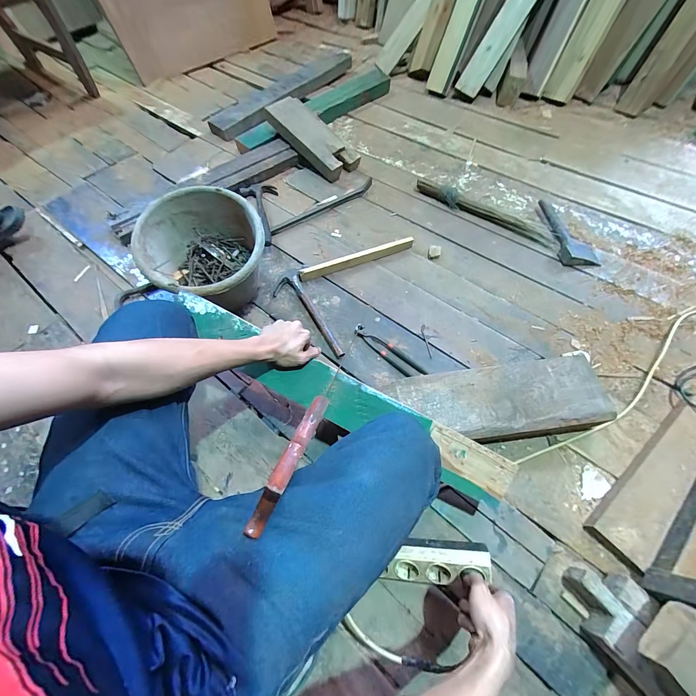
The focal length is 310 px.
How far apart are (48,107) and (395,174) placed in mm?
1701

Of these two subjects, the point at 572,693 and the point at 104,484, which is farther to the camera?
the point at 572,693

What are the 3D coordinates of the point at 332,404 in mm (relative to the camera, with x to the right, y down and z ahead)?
(-29, 109, 600)

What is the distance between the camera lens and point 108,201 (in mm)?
1096

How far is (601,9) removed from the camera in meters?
1.09

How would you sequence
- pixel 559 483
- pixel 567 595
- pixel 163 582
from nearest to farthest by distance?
pixel 163 582 < pixel 567 595 < pixel 559 483

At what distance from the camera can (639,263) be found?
0.88m

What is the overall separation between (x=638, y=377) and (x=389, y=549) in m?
0.75

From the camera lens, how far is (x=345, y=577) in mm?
361

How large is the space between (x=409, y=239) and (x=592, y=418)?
631mm

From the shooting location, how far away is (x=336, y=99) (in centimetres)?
122.7

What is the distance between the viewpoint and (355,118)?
4.240ft

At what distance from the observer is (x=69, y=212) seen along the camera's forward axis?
3.558 feet

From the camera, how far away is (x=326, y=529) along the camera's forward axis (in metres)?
0.38

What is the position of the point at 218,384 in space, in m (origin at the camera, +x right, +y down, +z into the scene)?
(-0.319, 0.091, 0.771)

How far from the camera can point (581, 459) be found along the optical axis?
26.37 inches

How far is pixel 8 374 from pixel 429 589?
685 mm

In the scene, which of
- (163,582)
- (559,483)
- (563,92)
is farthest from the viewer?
(563,92)

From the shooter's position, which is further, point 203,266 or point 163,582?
point 203,266

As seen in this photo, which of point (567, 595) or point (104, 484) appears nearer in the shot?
point (104, 484)

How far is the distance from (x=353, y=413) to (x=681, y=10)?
169.9 cm

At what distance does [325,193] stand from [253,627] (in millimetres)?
1110

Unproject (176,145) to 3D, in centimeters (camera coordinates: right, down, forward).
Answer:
(-67.9, -80.5, 124.6)
